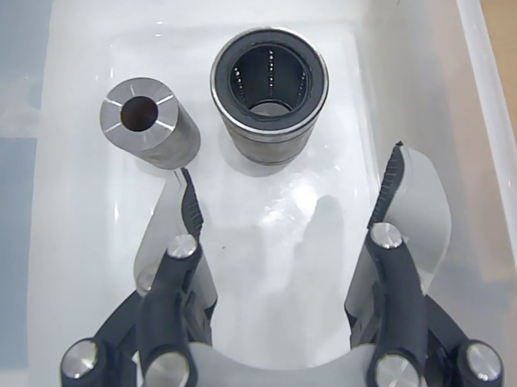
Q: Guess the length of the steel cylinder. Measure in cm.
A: 5.4 cm
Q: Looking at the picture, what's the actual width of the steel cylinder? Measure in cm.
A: 3.6 cm
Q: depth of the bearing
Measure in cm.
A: 17.5 cm
